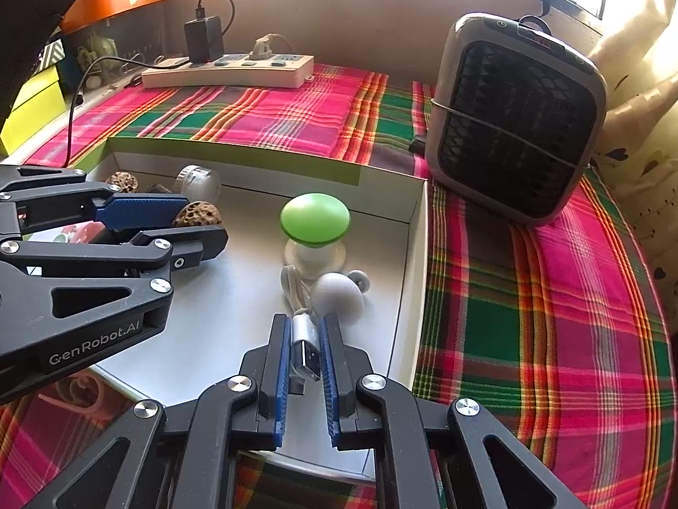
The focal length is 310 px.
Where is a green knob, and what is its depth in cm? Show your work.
Pixel: (316, 220)
Edges: (280, 220), (350, 220)
Apparent size = 350 - 280 = 70 px
Real size ~ 3.2 cm
Depth = focal length * real size / apparent size = 310 * 3.2 / 70 = 14.2 cm
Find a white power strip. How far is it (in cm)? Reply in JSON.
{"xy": [283, 70], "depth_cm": 31.6}
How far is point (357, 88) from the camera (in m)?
0.335
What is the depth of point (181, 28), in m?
0.472
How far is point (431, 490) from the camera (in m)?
0.041
